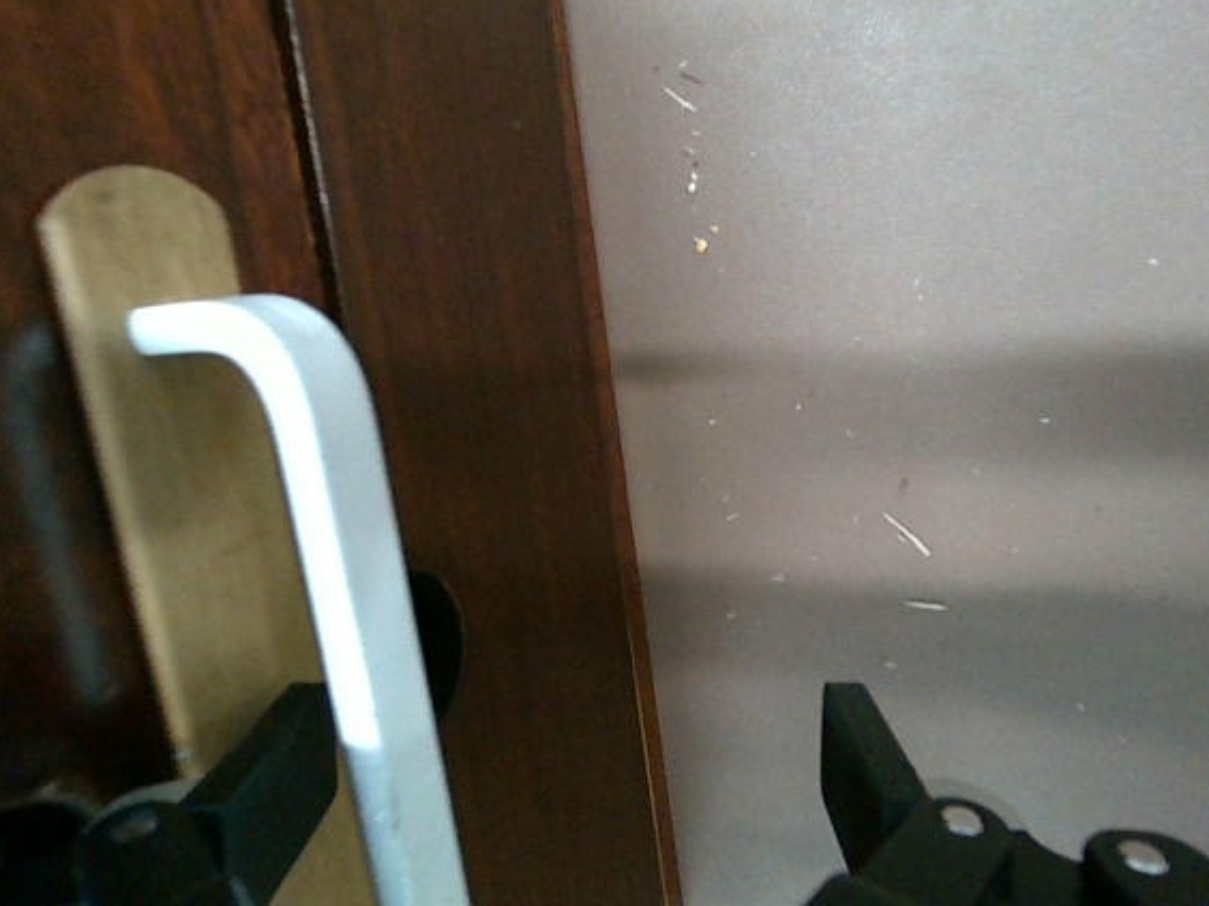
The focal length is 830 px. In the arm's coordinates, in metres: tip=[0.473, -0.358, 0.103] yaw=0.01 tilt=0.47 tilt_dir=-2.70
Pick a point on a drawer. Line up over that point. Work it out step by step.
Drawer: pixel (434, 416)
Going straight down, the gripper lands at: (741, 514)
Error right in the image ≈ -0.046 m
Error up in the image ≈ 0.050 m
Image right, in the arm's axes = (cos(yaw), sin(yaw)) = (cos(0.01), sin(0.01)) = (1.000, 0.010)
Image up, in the arm's axes = (-sin(yaw), cos(yaw)) = (-0.010, 1.000)
Move = error right × image right + error up × image up = -0.046 × (1.000, 0.010) + 0.050 × (-0.010, 1.000) = (-0.046, 0.050) m
Target = tip + move = (0.473, -0.358) + (-0.046, 0.050) = (0.427, -0.308) m
Distance to move = √((-0.046)² + 0.050²) = 0.068 m
Lined up to begin with (within 0.02 m)? 0.068 ≥ 0.02, so no
